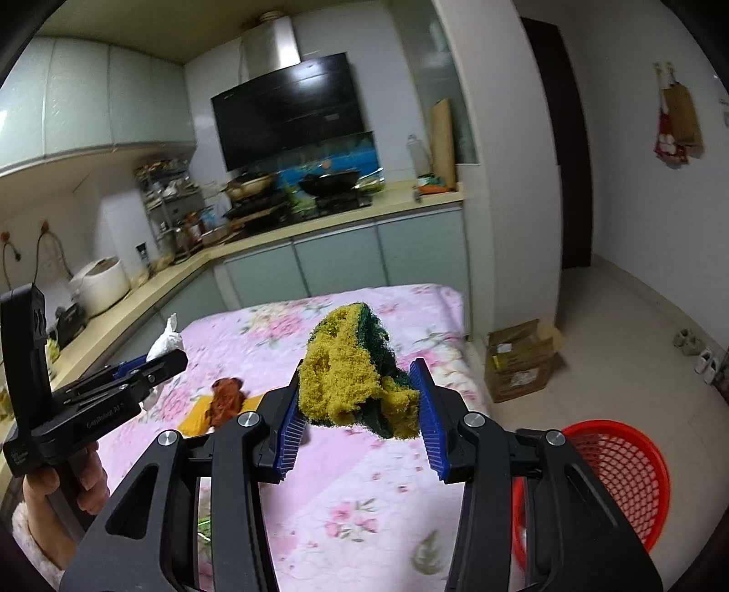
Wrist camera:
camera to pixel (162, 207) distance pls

Around 45.1 inches

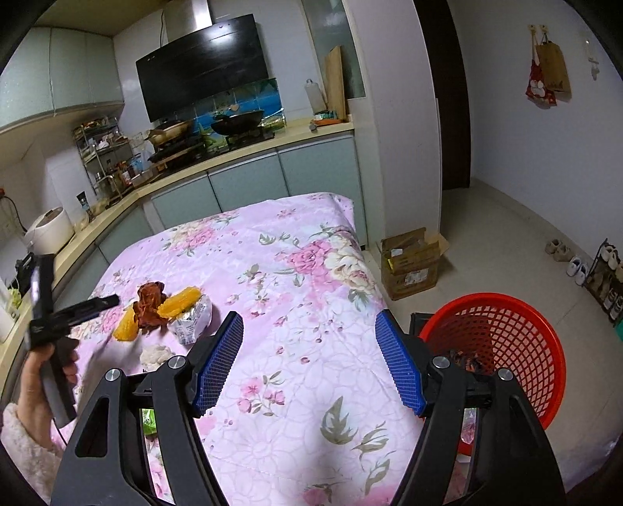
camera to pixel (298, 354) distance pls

Around 9.1 inches

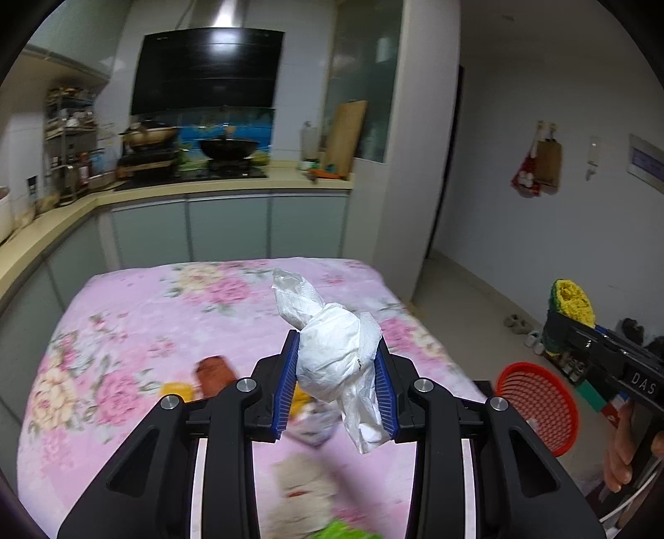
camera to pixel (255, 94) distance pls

Around 44.2 inches

